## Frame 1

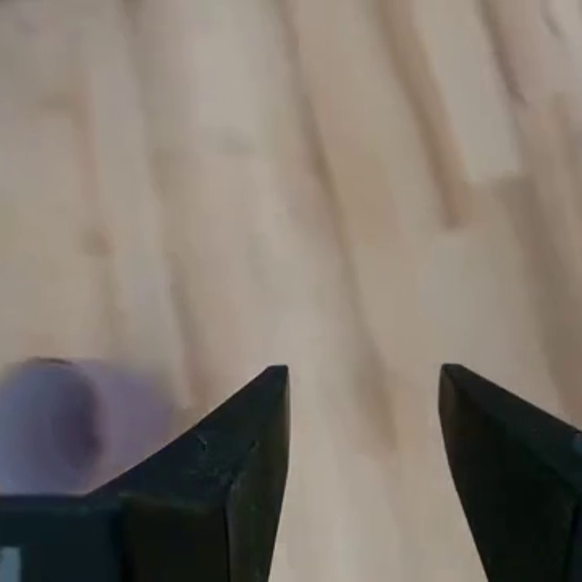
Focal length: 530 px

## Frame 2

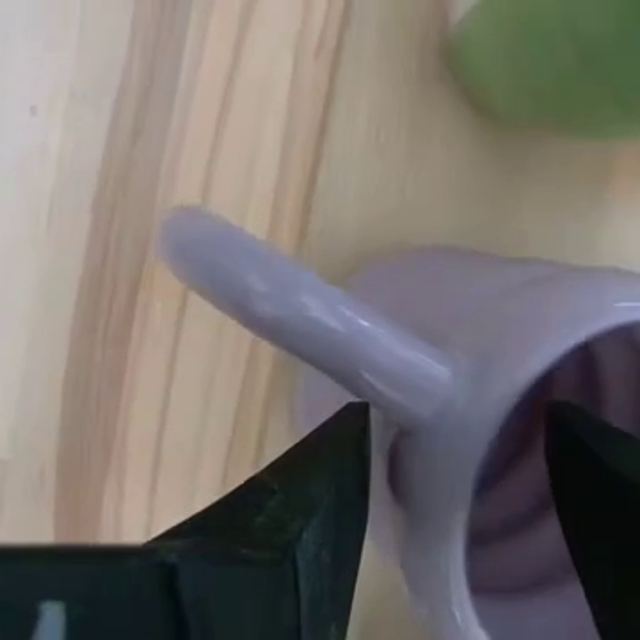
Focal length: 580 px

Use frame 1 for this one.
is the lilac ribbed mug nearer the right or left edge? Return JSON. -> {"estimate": "left"}
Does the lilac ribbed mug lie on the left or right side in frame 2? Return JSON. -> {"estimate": "right"}
